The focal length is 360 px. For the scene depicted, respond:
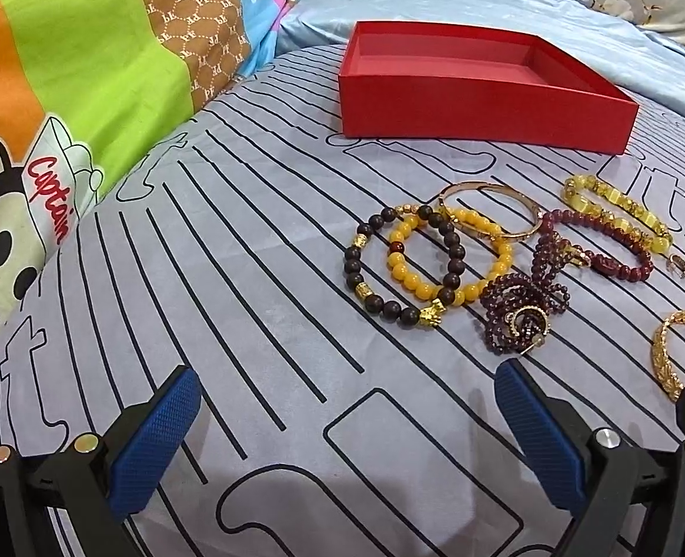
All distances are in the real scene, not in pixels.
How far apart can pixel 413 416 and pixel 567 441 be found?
0.213 ft

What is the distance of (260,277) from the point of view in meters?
0.173

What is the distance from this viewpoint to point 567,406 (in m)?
0.079

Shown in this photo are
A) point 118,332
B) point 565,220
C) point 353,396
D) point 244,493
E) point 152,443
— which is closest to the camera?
point 152,443

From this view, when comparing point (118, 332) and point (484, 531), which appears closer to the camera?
point (484, 531)

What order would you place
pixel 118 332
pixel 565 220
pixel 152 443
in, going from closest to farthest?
pixel 152 443 → pixel 118 332 → pixel 565 220

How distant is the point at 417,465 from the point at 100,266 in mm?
199

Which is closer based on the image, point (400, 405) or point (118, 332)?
point (400, 405)

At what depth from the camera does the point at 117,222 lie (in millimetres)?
209

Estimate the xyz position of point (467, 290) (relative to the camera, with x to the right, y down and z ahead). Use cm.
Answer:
(5.6, 0.6, 15.4)

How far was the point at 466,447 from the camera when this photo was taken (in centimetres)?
11.4

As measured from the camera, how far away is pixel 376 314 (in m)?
0.155

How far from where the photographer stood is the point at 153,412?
0.278ft

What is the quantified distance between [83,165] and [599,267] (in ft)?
1.194

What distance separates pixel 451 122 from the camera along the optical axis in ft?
0.758

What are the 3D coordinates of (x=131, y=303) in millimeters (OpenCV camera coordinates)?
(-109, 14, 165)

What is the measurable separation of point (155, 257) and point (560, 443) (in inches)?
7.97

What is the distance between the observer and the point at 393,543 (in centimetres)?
9.4

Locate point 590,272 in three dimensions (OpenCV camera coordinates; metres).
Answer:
(0.131, -0.002, 0.159)

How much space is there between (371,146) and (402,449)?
0.650ft

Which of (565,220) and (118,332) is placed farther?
(565,220)

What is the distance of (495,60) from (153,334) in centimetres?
47.8

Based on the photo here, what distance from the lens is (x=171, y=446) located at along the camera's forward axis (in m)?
0.091
